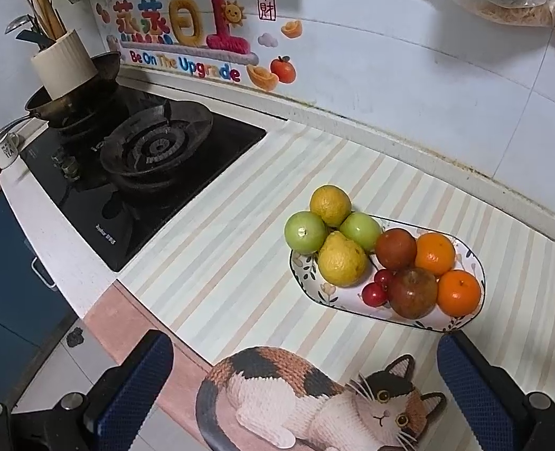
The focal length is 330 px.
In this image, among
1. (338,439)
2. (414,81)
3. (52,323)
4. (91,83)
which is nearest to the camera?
(338,439)

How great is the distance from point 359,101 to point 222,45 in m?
0.336

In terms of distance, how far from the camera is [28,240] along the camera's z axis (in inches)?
21.41

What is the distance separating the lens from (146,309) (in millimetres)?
427

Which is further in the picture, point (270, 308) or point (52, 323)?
point (52, 323)

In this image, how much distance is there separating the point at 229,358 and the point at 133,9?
0.903 metres

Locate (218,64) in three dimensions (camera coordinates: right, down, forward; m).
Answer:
(-0.142, -0.375, 0.685)

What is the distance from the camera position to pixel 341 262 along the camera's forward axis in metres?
0.374

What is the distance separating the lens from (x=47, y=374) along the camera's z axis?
3.523 ft

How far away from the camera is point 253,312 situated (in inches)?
16.27

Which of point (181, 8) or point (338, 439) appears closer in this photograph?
point (338, 439)

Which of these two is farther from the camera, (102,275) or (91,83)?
(91,83)

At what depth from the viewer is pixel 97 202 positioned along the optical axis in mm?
566

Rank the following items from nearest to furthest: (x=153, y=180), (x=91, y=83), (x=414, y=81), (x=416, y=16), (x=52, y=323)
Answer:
(x=416, y=16), (x=414, y=81), (x=153, y=180), (x=91, y=83), (x=52, y=323)

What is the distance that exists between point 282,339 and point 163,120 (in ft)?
1.744

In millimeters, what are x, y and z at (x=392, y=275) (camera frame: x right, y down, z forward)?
(142, 62, 382)

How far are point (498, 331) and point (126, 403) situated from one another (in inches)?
17.76

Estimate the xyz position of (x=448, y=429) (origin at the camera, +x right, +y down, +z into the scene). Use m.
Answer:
(0.198, 0.241, 0.287)

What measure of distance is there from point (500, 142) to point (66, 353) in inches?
64.50

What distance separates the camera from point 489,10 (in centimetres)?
25.7

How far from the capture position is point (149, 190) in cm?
56.3

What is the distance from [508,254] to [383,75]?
1.171 ft

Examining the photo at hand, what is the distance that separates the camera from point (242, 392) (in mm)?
349
